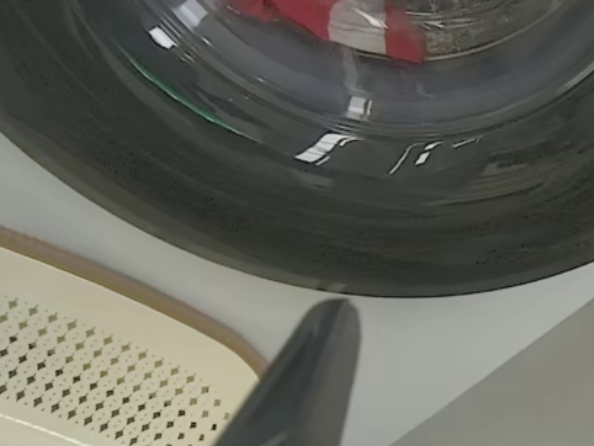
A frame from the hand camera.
camera range to point x=350, y=247	18 inches
point x=444, y=249 depth	17 inches
point x=166, y=350 depth	23 inches
point x=2, y=137 range from camera	20 inches
point x=485, y=346 z distance from camera	22 inches
range to point x=8, y=420	24 inches
lens-to-point x=32, y=35 distance	17 inches
distance between point x=2, y=137 and point x=444, y=249	11 inches
